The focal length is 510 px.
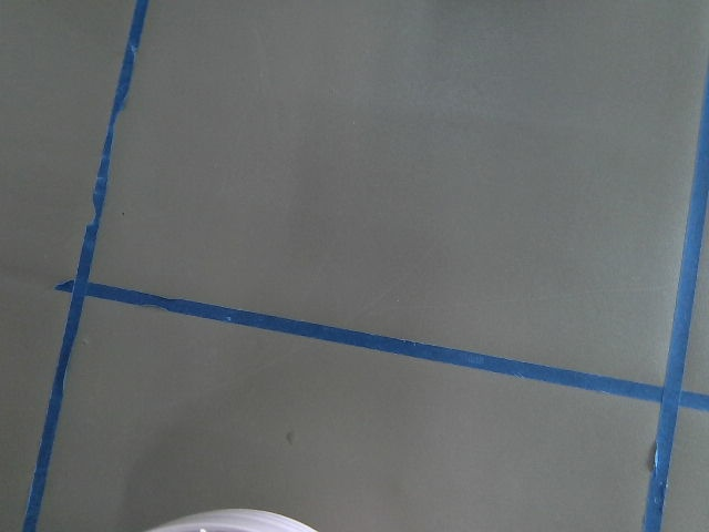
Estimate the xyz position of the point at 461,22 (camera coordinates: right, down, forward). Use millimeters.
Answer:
(72, -166, 352)

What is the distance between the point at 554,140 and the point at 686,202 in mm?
91

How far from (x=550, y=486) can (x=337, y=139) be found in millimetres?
265

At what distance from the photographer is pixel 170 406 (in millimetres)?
353

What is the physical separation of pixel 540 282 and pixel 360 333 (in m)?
0.122

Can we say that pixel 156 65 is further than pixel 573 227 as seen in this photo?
Yes

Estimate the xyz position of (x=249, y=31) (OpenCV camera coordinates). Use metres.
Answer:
(-0.076, -0.167, 0.368)

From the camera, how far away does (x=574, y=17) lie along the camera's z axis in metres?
0.344

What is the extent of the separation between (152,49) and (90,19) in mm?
57

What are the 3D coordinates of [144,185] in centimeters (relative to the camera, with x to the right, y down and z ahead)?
(-15.2, -5.7, 36.8)

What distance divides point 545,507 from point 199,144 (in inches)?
13.15

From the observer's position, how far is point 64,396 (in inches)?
14.26

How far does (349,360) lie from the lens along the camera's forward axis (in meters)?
0.342

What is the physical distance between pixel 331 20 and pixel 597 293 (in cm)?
25.9

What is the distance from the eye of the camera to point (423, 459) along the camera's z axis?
33.2 centimetres

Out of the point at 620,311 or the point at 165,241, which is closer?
the point at 620,311

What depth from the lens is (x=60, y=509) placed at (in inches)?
14.01

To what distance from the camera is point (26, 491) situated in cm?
35.9

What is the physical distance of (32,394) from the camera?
1.197 feet

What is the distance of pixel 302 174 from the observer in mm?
356

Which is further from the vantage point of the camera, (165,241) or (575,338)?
(165,241)
